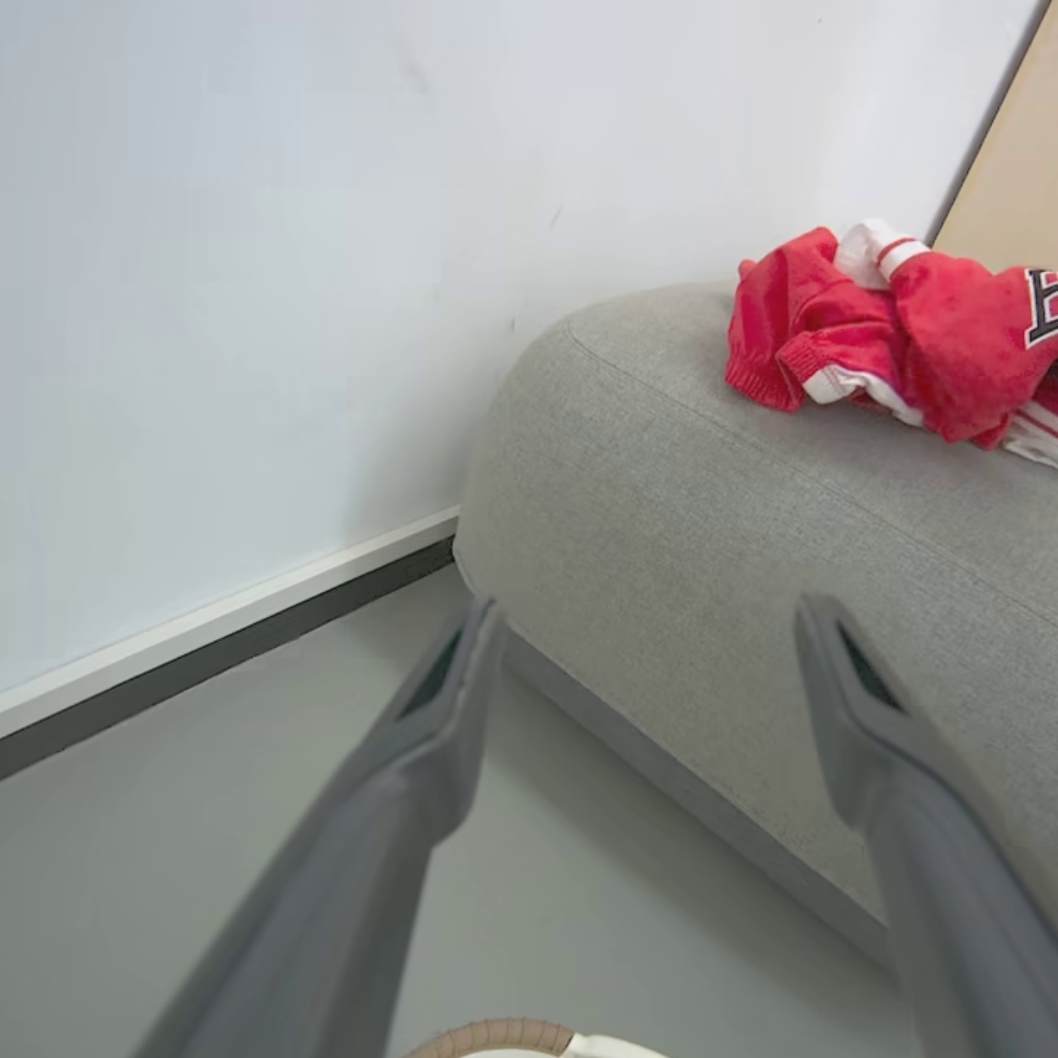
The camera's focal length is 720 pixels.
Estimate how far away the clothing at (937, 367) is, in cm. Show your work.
Physical span ≈ 9.4 cm
Opposite edges: (924, 427), (961, 258)
Span in the image = √((961 − 924)² + (427 − 258)²) = 173 px
Distance = focal length × physical span / span in the image = 720 × 9.4 / 173 = 39.1 cm
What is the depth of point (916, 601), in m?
0.386
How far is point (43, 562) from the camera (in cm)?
41.0
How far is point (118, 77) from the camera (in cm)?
31.6
